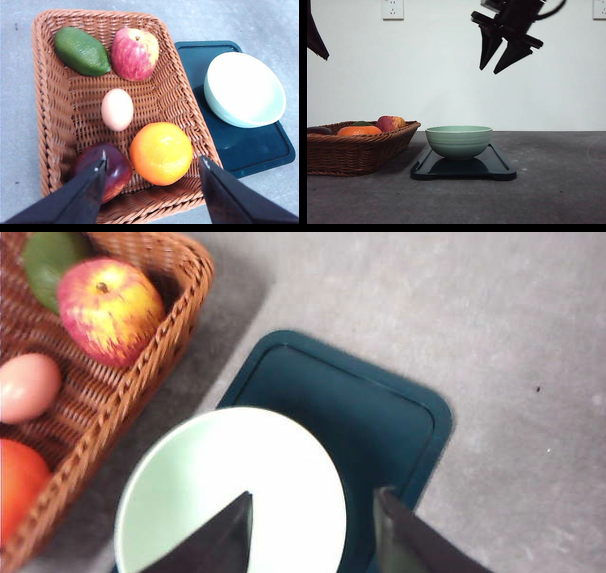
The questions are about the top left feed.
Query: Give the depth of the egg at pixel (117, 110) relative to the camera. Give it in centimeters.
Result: 27.3 cm from the camera.
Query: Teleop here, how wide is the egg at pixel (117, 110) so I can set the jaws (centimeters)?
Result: Maybe 4.2 cm.
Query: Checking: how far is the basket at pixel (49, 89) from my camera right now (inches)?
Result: It's about 10.1 in away.
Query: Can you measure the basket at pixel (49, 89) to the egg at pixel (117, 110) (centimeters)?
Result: Best guess: 8.4 cm.
